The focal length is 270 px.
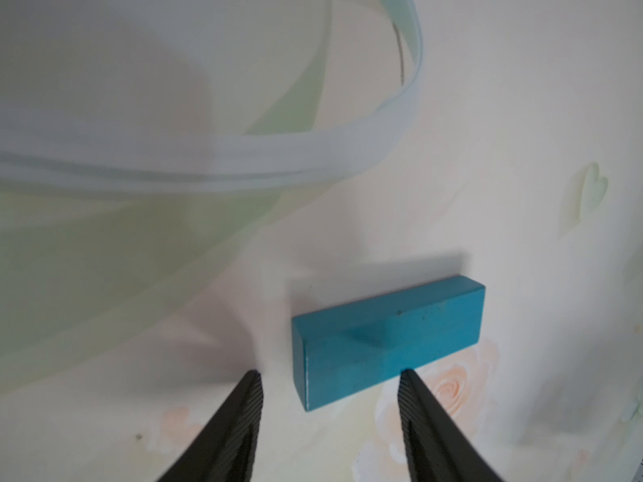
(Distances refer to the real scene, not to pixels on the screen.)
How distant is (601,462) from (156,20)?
56.1 cm

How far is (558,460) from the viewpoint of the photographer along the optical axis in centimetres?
26.3

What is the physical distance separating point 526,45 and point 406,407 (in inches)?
5.83

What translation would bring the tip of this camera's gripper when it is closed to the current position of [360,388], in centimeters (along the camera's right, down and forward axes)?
(1.1, 0.7, 1.1)

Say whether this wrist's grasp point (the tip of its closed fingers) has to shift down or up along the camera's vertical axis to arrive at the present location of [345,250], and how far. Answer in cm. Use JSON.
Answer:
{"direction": "up", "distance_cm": 4.5}

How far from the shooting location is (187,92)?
0.073 meters

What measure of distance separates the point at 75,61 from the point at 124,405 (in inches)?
3.51

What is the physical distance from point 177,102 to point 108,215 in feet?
0.110

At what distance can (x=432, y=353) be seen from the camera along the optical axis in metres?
0.120

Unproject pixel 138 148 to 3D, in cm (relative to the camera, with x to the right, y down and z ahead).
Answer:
(-4.7, -2.3, 7.2)

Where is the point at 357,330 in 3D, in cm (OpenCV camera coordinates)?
(1.4, 3.1, 10.1)

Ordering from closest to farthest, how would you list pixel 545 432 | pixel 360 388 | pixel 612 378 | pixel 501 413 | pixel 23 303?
pixel 23 303 < pixel 360 388 < pixel 501 413 < pixel 545 432 < pixel 612 378

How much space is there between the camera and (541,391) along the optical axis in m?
0.208

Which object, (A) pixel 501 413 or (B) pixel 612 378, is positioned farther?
(B) pixel 612 378

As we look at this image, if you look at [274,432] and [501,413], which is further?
[501,413]

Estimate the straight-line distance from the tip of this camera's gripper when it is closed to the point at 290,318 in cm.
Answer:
2.7

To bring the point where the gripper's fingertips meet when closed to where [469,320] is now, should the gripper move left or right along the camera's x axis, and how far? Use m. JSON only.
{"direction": "right", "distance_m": 0.066}

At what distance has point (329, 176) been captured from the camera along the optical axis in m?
0.094

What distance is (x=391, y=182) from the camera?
0.103 metres

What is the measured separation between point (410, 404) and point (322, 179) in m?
0.077

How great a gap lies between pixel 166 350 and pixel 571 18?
0.212 m

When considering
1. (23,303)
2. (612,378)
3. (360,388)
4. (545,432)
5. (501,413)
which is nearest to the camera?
(23,303)

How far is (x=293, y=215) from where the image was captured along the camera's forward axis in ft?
0.301

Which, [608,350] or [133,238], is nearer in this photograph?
[133,238]

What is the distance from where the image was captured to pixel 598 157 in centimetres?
15.4

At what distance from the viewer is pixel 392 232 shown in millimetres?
109

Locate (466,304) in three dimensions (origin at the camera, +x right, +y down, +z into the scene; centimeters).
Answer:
(6.7, 2.7, 12.2)
